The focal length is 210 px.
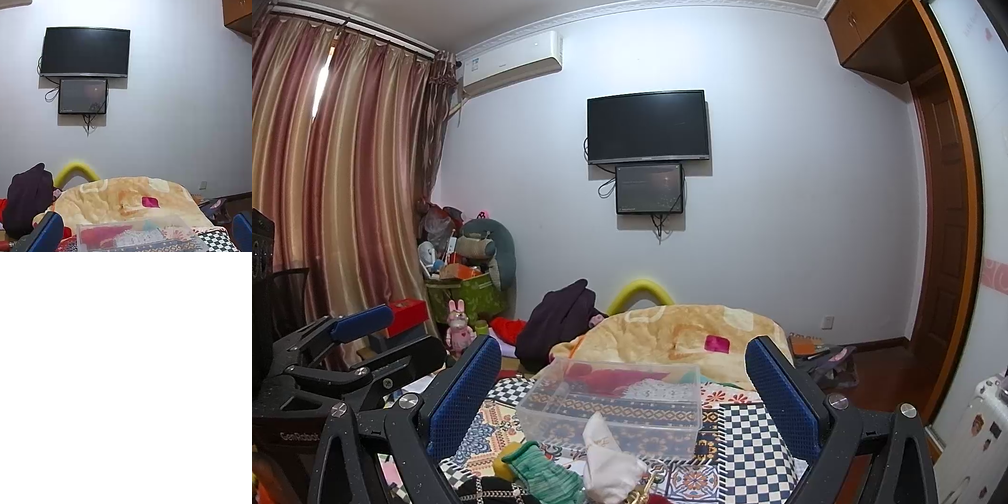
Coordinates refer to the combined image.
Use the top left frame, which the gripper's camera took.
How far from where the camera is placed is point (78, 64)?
159.8 centimetres

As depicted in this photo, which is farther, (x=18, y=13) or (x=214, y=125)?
(x=214, y=125)

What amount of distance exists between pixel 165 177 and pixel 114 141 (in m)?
0.608

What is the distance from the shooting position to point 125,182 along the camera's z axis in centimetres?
102.9

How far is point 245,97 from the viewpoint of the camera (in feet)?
6.694

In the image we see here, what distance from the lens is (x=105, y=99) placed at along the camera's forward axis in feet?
5.445

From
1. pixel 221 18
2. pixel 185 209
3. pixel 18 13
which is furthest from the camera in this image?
pixel 221 18

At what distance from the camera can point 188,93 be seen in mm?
1886

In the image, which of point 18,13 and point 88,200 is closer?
point 88,200

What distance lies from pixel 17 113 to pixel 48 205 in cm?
101.6

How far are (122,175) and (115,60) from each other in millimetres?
1006

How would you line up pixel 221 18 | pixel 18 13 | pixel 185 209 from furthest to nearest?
pixel 221 18, pixel 18 13, pixel 185 209

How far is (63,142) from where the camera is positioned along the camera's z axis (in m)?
1.686

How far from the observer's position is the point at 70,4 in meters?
1.615

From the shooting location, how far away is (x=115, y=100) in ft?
5.762

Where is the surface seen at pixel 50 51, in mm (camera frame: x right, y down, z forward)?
(-630, -626, 1548)

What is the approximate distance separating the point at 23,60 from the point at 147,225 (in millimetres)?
1681

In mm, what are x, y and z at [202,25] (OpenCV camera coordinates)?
(773, -1097, 1884)

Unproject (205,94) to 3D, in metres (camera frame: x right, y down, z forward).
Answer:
(0.779, -0.334, 1.923)

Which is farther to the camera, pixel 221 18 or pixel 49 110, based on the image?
pixel 221 18

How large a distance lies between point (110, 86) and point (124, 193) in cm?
102.9

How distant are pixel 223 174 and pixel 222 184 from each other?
0.116 meters

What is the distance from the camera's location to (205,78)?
6.289 feet
